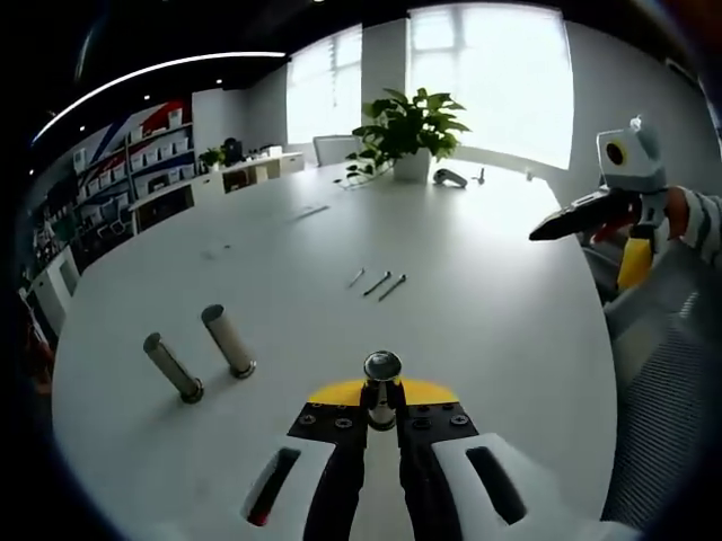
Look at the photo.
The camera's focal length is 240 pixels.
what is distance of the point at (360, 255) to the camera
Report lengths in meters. 0.34 meters.
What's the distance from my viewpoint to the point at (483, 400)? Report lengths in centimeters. 15 centimeters.
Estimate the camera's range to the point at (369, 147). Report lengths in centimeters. 73 centimeters.
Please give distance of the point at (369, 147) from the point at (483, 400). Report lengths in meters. 0.80 meters.
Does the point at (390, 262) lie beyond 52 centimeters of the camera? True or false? False.
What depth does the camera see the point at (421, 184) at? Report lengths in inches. 30 inches.
